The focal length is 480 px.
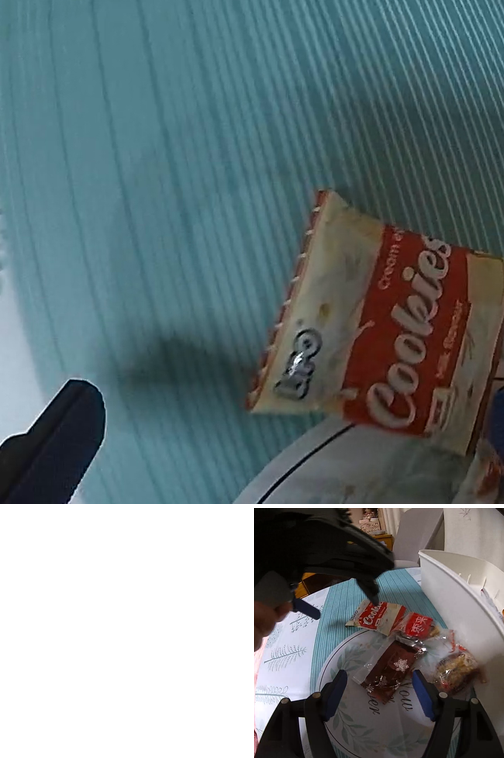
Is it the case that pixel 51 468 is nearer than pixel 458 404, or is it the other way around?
pixel 51 468

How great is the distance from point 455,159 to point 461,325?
0.191 feet

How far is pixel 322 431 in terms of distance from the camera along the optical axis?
0.14 m

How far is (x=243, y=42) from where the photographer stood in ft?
0.49

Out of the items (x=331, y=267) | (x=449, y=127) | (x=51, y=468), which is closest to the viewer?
(x=51, y=468)

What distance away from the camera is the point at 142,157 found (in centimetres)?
14.5

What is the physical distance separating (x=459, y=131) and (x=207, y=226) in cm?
9.3

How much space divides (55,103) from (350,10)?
107mm

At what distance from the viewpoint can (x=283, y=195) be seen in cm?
14.7

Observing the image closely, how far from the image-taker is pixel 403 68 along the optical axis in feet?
0.51

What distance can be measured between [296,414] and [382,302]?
4.5 centimetres

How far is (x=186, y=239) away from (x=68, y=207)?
39mm

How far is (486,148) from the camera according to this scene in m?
0.15

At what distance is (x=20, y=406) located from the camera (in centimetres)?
13.6

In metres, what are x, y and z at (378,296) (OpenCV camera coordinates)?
(0.036, 0.013, 0.134)

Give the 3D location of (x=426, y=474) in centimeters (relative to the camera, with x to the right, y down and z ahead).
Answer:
(5.9, 7.7, 14.4)

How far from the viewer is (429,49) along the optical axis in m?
0.15

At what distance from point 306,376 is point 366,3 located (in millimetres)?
131

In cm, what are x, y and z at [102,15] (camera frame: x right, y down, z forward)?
(-5.4, -8.2, 14.7)

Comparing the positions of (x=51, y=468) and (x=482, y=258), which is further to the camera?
(x=482, y=258)

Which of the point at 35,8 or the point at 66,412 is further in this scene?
the point at 35,8

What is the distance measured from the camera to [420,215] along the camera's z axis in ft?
0.49

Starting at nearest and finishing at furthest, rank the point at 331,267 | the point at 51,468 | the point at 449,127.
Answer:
the point at 51,468
the point at 331,267
the point at 449,127
